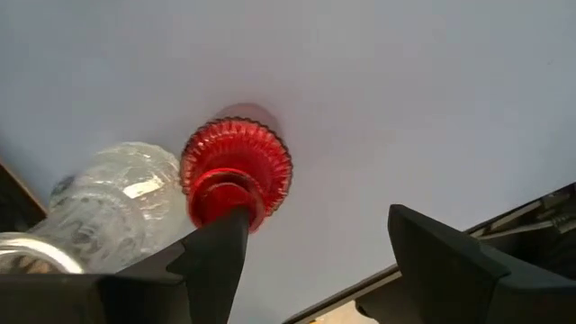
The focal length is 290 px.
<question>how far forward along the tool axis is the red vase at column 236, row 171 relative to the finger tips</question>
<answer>1.2cm</answer>
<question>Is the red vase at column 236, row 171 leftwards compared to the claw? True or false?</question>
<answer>True</answer>
